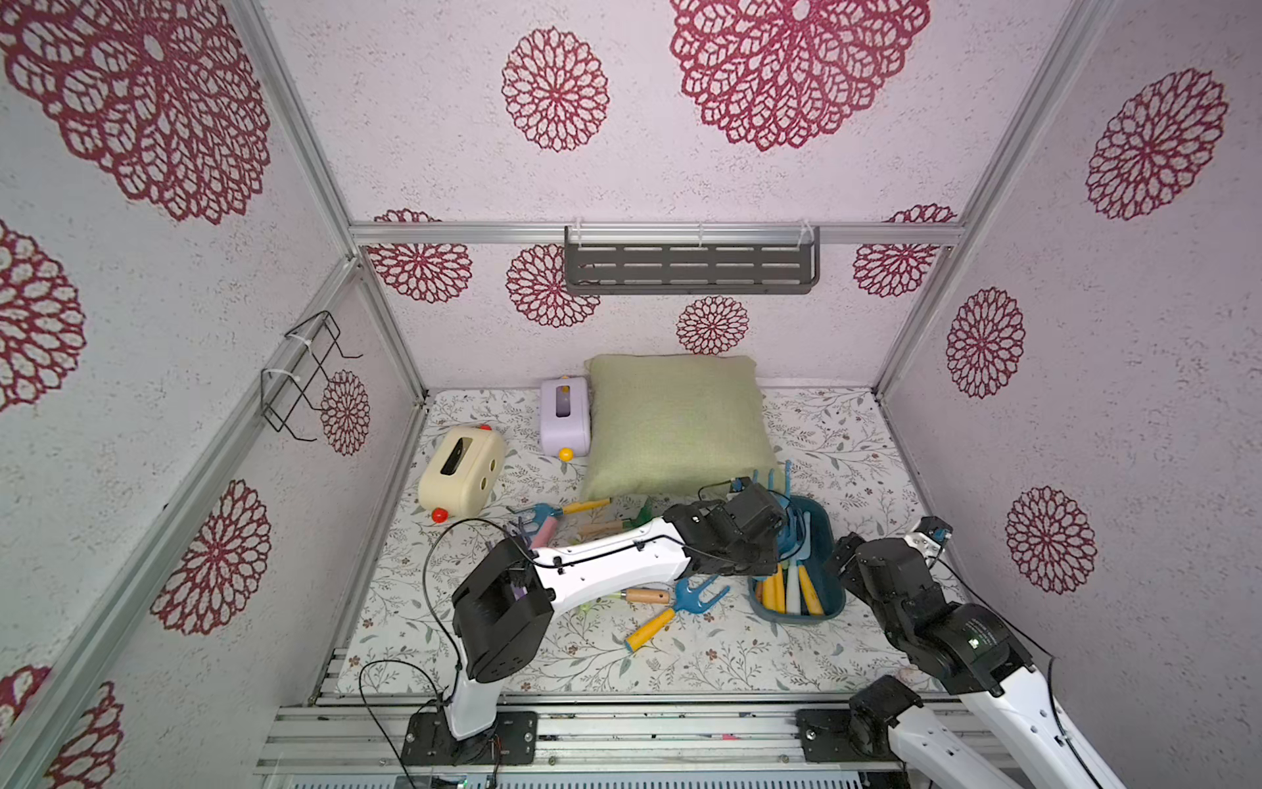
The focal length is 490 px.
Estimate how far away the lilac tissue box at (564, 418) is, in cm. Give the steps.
Edge pixels: (540, 418), (589, 418)
True size ≈ 10.8 cm
Size in pixels = 589 − 540 = 49 px
Depth = focal length × true size / size in pixels = 490 × 10.8 / 49 = 108.0 cm
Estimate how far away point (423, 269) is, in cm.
102.3
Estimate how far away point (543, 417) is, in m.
1.064
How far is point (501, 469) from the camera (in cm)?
108.5
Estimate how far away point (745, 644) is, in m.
0.849
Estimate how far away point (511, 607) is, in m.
0.459
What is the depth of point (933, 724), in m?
0.624
